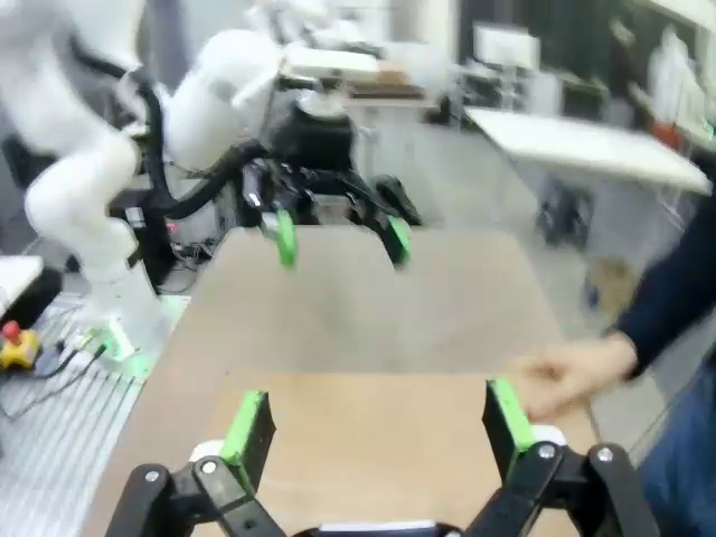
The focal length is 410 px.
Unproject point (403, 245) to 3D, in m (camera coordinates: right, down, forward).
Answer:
(0.034, -0.025, 0.311)

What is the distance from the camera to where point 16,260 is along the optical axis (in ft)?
2.62

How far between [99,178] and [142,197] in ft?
5.40

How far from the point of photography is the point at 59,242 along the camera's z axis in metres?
0.51

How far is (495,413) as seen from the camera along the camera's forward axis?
13.8cm

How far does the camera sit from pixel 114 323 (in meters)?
0.64

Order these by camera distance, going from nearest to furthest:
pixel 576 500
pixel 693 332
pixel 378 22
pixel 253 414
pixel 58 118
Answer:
pixel 576 500, pixel 253 414, pixel 58 118, pixel 693 332, pixel 378 22

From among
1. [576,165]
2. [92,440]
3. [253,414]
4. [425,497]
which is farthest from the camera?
[576,165]

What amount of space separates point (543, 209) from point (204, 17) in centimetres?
419.4

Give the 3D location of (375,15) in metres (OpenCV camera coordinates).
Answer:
(0.244, -3.842, 5.056)

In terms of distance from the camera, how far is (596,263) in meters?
1.95

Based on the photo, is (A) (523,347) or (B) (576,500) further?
(A) (523,347)

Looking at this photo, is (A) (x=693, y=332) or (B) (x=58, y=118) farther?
(A) (x=693, y=332)

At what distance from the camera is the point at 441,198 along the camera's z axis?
2.94 m

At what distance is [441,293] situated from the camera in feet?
2.09

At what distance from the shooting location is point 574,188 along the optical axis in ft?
7.38

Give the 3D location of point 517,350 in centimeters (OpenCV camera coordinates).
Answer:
(22.3, 10.2, 53.3)

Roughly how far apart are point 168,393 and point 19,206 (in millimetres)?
3755

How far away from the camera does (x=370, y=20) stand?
5.11 metres

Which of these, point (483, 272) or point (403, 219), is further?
point (483, 272)

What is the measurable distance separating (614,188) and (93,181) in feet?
13.80

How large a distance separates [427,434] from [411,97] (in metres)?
1.83

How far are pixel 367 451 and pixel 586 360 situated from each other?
226 mm
